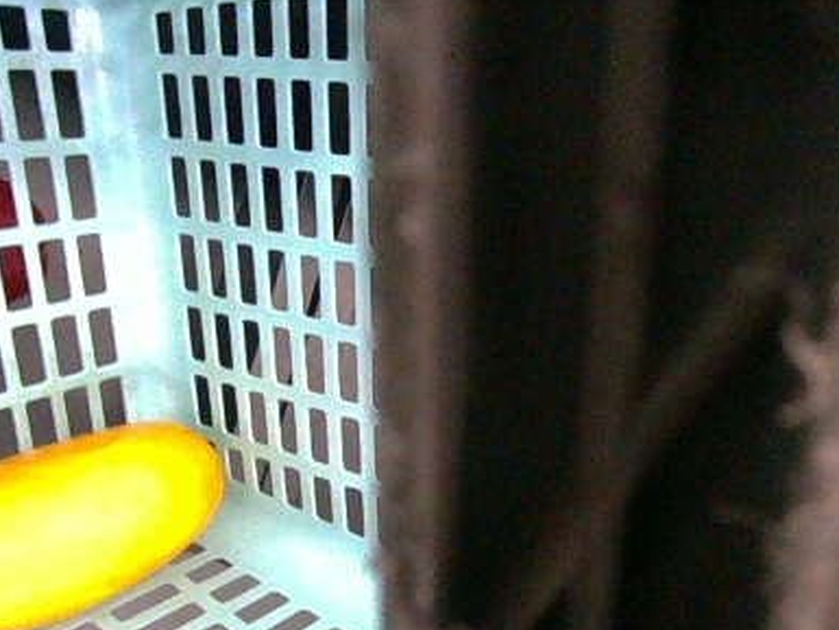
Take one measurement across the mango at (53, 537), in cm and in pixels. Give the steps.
Physical span ≈ 5.8 cm
Edge pixels: (20, 453), (82, 609)
Span in pixels = √((82 − 20)² + (609 − 453)²) = 168 px
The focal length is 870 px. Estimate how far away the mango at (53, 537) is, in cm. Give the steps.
Distance = focal length × physical span ÷ span in pixels = 870 × 5.8 ÷ 168 = 30.0 cm
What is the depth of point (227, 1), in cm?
27.8
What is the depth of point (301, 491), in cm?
32.7
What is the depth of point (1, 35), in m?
0.27
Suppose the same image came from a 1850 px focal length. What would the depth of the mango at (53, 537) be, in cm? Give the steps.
Distance = focal length × physical span ÷ span in pixels = 1850 × 5.8 ÷ 168 = 63.9 cm
